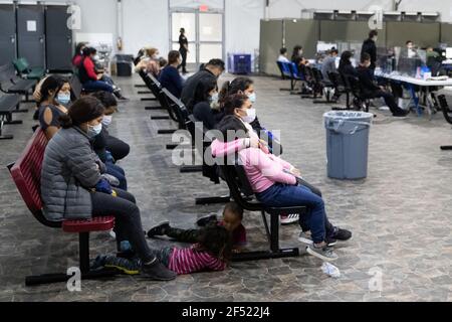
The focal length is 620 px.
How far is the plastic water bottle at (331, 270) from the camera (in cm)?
402.0
